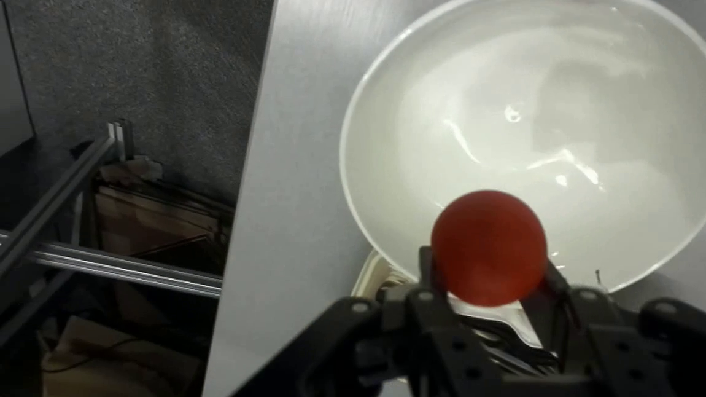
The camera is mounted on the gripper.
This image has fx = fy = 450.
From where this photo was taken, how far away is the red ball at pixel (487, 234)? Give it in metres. 0.146 m
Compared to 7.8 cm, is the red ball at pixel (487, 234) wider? No
